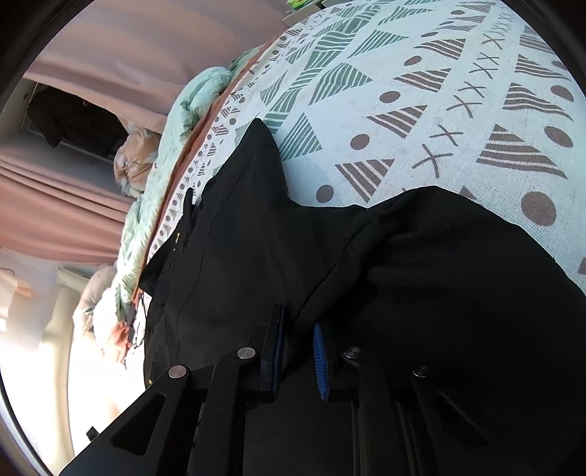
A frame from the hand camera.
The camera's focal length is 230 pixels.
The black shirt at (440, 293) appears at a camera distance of 0.079 m.
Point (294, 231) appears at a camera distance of 0.134 m.
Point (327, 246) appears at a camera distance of 0.117 m.
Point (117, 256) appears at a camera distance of 1.269 m.
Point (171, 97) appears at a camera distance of 0.843 m.
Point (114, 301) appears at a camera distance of 0.829 m.
